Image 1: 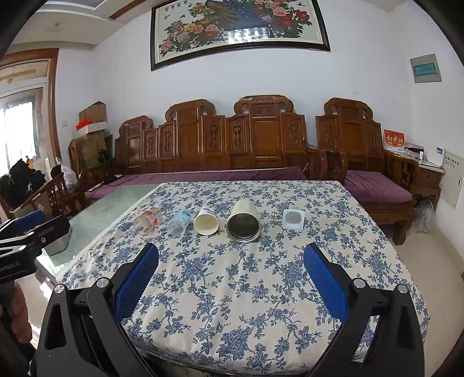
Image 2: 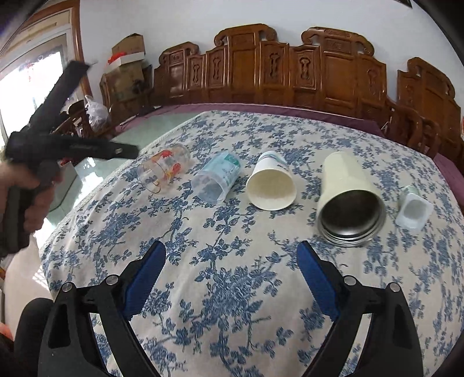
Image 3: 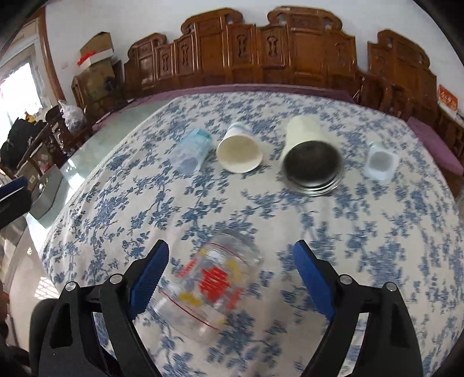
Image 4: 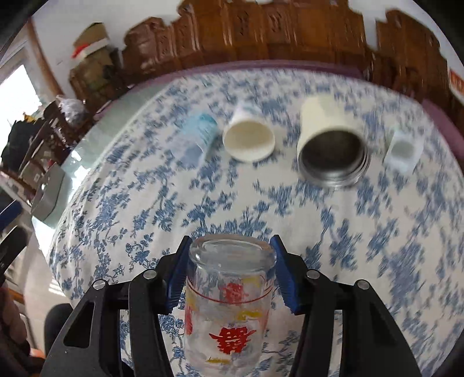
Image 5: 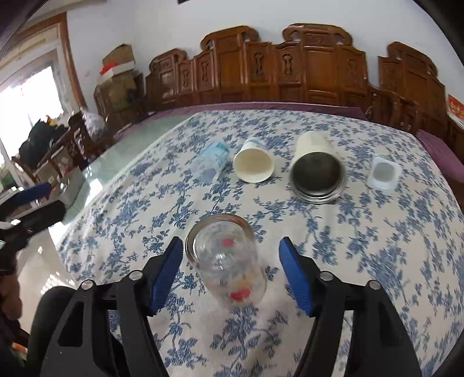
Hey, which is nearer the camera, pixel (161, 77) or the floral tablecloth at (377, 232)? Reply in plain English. The floral tablecloth at (377, 232), by the look of it.
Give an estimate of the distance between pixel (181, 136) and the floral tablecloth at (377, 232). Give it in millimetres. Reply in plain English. Best guess: 617 millimeters.
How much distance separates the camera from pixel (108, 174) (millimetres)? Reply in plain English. Approximately 509 millimeters.
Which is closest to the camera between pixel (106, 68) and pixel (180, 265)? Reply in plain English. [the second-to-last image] pixel (180, 265)
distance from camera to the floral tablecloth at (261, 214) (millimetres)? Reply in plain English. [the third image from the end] Approximately 240 millimeters.
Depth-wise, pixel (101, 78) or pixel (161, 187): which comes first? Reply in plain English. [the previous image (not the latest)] It's pixel (161, 187).
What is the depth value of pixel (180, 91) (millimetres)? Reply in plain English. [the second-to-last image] Pixel (180, 91) sits about 511 millimeters away.
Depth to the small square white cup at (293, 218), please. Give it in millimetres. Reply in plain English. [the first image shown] 497 millimeters.
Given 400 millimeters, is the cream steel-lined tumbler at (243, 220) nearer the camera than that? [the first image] no
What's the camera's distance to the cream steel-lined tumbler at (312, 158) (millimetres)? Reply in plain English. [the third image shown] 246 millimeters from the camera.
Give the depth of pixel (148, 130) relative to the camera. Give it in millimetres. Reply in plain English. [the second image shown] About 669 millimeters.
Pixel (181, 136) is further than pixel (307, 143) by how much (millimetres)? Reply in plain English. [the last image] 328 millimeters farther.
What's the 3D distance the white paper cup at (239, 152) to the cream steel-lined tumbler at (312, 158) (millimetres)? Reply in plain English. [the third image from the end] They're about 115 millimeters apart.
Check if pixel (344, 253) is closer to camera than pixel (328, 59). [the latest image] yes
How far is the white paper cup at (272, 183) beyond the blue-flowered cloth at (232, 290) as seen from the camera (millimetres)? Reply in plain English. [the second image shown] It's 62 millimeters farther away.
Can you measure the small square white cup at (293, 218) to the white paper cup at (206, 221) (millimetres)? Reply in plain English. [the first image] About 257 millimeters apart.
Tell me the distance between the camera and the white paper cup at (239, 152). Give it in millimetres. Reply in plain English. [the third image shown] Maybe 281 millimeters.
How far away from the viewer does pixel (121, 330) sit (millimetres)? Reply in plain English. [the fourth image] Roughly 149 millimeters from the viewpoint.
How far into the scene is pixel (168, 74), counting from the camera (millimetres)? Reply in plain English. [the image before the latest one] Close to 1185 millimeters.
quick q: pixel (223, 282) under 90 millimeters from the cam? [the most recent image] no
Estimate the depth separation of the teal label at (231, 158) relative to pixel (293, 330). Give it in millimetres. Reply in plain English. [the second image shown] Close to 156 millimeters.
